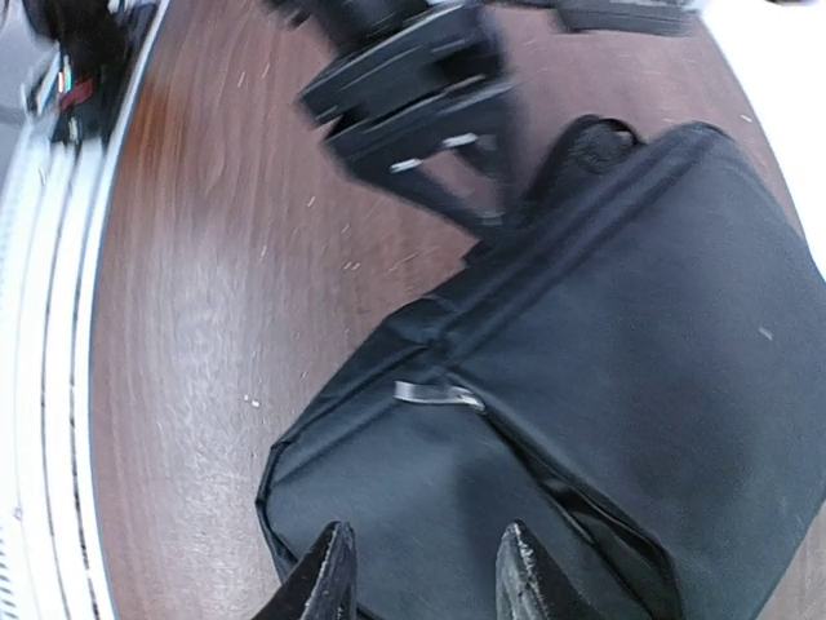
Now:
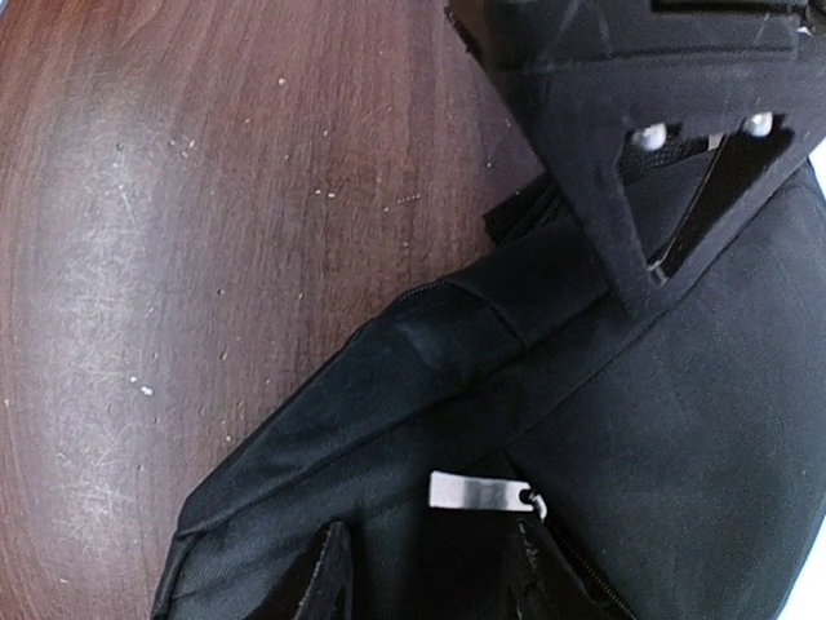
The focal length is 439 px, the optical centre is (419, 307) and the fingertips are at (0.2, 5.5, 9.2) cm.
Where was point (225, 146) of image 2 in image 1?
[284, 248]
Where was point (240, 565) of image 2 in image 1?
[308, 454]
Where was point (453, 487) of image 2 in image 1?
[410, 389]
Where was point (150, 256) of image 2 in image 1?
[249, 321]
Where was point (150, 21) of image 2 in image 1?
[219, 178]
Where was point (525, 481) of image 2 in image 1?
[461, 387]
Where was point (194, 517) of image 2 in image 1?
[282, 436]
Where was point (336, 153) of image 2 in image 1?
[354, 239]
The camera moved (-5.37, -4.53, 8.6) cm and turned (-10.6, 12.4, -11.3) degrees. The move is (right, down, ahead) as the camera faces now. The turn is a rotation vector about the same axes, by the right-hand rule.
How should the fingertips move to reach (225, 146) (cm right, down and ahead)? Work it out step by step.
Same point in image 1: (284, 248)
Lens distortion: too large to triangulate
Depth by eye: about 16.3 cm
Right of the camera: about -8.1 cm
Down from the camera: about -6.7 cm
Offset = (right, down, depth) - fingertips = (-8.1, -6.7, 16.3) - (0.2, 5.5, 9.2) = (-8.3, -12.2, 7.1) cm
Between the fingers? no
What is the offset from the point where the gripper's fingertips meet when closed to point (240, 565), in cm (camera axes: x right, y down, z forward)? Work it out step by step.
Same point in image 1: (308, 454)
Lens distortion: too large to triangulate
Depth by eye: about 8.6 cm
Right of the camera: about -4.3 cm
Down from the camera: about 6.1 cm
Offset = (right, down, depth) - fingertips = (-4.3, 6.1, 8.6) - (0.2, 5.5, 9.2) = (-4.5, 0.6, -0.6) cm
Between the fingers? maybe
